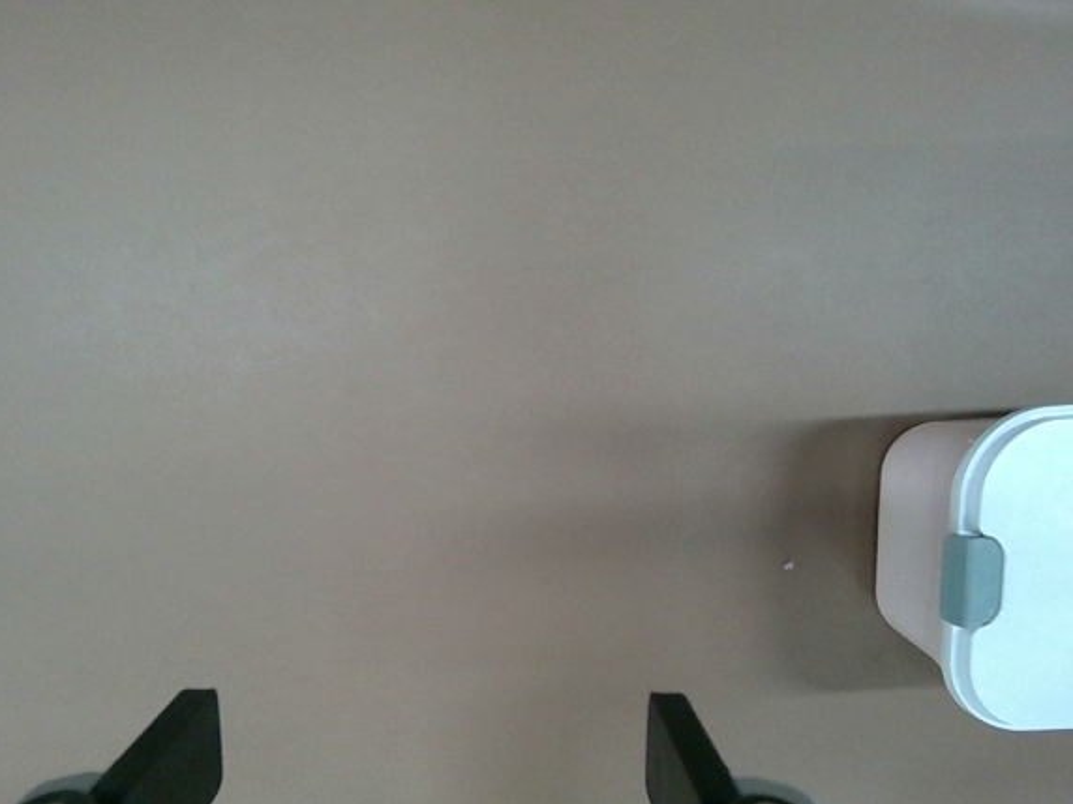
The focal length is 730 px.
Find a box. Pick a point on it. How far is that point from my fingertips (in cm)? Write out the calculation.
Where the fingertips would meet: at (433, 732), depth: about 16.4 cm
Box: at (998, 563), depth: about 49.9 cm
Ahead = object depth - fingertip depth = 49.9 - 16.4 = 33.5 cm
Right of the fingertips: about 37.1 cm
Down from the fingertips: about 1.1 cm
Distance = sqrt(ahead^2 + right^2 + down^2) = sqrt(33.5^2 + 37.1^2 + 1.1^2) = 50.0 cm
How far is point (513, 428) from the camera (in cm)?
62.9
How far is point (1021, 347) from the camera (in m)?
0.639
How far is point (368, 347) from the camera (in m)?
0.613
